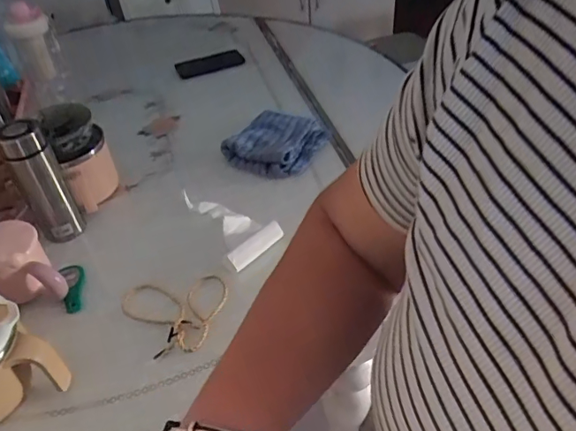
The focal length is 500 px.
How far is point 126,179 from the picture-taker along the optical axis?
1057 millimetres

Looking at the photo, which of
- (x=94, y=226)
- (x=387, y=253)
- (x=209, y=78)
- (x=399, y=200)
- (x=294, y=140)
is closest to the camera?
(x=399, y=200)

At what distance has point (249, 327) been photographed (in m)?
0.34

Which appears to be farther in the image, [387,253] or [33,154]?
[33,154]

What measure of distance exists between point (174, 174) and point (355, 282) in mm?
835

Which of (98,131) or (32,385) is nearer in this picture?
(32,385)

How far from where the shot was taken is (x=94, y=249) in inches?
36.06

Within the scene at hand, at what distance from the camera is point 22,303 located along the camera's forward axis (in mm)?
743

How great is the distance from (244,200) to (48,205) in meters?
0.34

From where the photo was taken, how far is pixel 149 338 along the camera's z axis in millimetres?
672

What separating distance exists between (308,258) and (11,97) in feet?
7.42

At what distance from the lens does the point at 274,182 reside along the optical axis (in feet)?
3.23

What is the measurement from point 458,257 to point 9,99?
7.833 ft

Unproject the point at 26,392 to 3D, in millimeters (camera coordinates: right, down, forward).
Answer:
(-324, 220, 621)

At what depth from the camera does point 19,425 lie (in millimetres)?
593

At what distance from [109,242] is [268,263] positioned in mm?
333

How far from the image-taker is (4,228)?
0.75 m

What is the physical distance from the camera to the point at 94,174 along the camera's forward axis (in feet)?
3.27

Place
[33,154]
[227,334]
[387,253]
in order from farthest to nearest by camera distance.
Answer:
[33,154] > [227,334] > [387,253]

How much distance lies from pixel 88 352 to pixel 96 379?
5.3 cm

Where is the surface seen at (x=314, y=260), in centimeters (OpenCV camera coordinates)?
(2.0, 3.3, 36.5)

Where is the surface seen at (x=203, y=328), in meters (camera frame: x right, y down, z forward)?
(-0.114, 0.154, 0.678)
